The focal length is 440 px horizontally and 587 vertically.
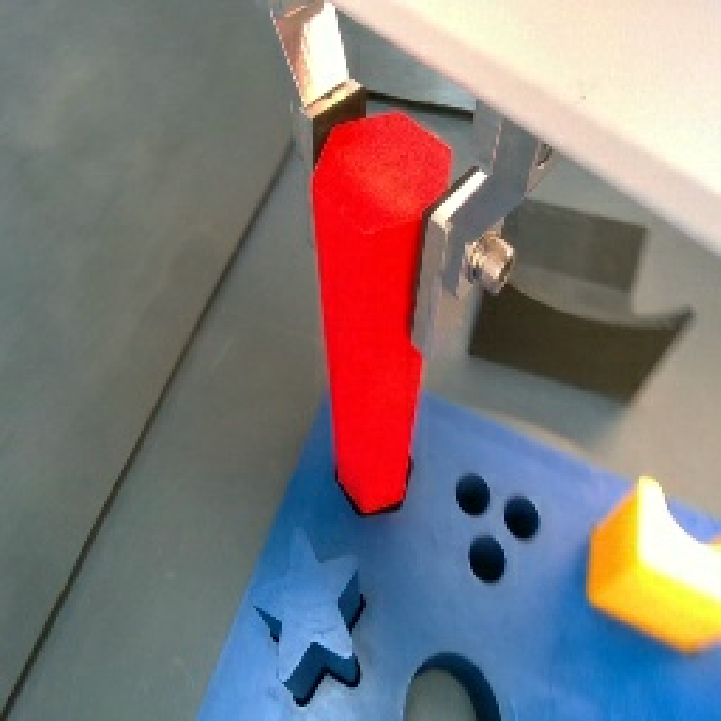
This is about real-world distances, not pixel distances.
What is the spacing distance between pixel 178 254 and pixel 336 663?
0.26 m

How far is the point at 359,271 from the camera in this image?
0.13 m

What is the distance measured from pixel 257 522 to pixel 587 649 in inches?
7.54

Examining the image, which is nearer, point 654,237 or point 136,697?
point 136,697

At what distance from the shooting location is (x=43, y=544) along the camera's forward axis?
0.26m

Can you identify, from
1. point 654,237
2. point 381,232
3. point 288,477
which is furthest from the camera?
point 654,237

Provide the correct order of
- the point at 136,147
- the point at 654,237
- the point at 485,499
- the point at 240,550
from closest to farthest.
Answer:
the point at 485,499, the point at 240,550, the point at 136,147, the point at 654,237

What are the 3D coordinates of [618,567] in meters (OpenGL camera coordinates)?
(0.116, -0.067, -0.190)

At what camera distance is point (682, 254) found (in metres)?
0.38

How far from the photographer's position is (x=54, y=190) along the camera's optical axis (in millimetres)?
290

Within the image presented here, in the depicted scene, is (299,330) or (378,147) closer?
(378,147)

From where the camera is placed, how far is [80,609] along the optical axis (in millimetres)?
266

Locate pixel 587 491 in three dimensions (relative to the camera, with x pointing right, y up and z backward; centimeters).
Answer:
(12.8, -5.2, -23.8)

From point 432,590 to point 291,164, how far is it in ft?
1.11

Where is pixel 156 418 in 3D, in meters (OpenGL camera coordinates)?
(-0.143, -0.030, -0.321)

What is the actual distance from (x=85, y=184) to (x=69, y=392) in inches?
4.34

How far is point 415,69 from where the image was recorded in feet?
1.52

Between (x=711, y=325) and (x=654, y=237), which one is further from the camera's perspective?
(x=654, y=237)

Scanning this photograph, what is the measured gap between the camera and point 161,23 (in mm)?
361

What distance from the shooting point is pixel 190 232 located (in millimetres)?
355

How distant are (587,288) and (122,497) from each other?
1.207ft

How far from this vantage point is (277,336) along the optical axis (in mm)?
351

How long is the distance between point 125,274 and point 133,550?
0.14 m
